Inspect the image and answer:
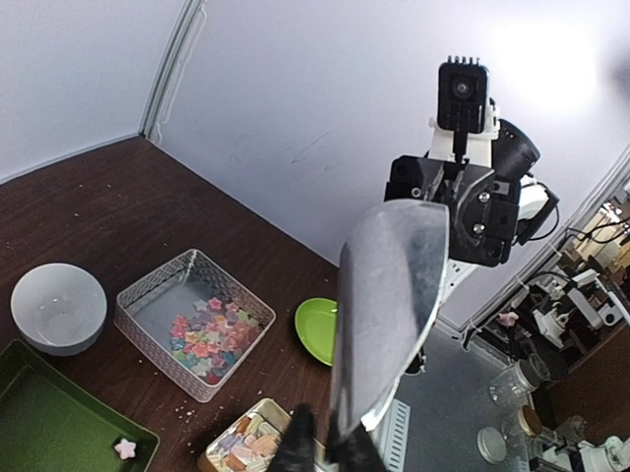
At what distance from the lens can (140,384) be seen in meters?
0.34

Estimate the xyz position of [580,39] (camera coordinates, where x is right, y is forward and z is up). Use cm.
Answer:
(53.5, 45.4, 43.0)

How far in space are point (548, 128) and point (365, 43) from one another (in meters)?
0.43

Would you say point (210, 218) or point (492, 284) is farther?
point (492, 284)

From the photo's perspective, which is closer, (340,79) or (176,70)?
(340,79)

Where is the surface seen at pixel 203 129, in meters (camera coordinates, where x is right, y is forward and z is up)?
(-0.306, 0.772, 0.297)

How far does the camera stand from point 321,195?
0.77 meters

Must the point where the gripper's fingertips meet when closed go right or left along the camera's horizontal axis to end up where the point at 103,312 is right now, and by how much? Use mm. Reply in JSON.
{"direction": "left", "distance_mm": 252}

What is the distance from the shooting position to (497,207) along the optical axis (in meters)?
0.22

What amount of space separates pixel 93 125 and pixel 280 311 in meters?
0.58

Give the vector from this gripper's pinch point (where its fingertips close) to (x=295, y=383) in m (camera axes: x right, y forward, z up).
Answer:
(-0.042, 0.372, -0.153)

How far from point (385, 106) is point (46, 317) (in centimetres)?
69.0

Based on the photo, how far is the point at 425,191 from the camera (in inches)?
6.66

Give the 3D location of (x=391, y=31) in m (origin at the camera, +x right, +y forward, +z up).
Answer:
(0.138, 0.570, 0.436)

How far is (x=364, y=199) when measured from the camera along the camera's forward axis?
0.75 meters

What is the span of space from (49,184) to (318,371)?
1.932ft

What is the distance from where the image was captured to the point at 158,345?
13.56 inches

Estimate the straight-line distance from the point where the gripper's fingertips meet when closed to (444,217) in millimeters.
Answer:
79

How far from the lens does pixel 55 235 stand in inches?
15.99

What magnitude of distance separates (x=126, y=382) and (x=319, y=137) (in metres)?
0.60

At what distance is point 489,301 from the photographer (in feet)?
2.52

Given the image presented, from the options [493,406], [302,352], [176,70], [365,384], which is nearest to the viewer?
[365,384]

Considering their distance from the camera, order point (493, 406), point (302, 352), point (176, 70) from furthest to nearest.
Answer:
point (176, 70), point (493, 406), point (302, 352)

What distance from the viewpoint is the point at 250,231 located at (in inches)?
27.07

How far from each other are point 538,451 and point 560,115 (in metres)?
0.77

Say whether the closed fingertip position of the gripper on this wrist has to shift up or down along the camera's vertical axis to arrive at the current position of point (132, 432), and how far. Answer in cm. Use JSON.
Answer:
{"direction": "down", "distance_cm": 14.5}

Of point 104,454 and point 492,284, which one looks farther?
point 492,284
